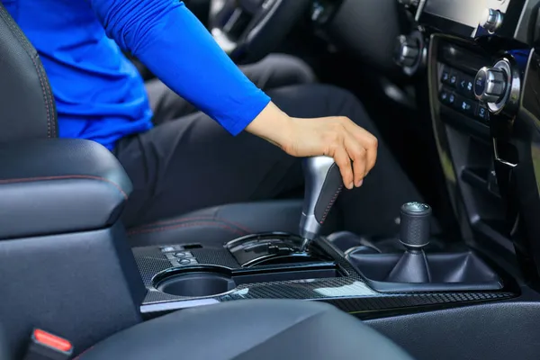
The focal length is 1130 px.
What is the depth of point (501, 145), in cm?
139.2
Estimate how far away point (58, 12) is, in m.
1.440
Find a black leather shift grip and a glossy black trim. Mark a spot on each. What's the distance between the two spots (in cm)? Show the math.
Black leather shift grip: pixel (328, 193), depth: about 142.7 cm
Glossy black trim: pixel (311, 289), depth: about 134.1 cm
Difference in the image plane: about 11.4 cm
Depth difference = 142.7 - 134.1 = 8.6 cm
Straight-line distance = sqrt(difference in the image plane^2 + depth difference^2) = sqrt(11.4^2 + 8.6^2) = 14.3 cm
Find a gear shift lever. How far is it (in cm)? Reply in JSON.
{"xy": [319, 194], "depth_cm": 142.9}
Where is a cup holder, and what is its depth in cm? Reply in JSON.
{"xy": [196, 284], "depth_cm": 140.0}
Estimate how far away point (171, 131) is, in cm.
158.3
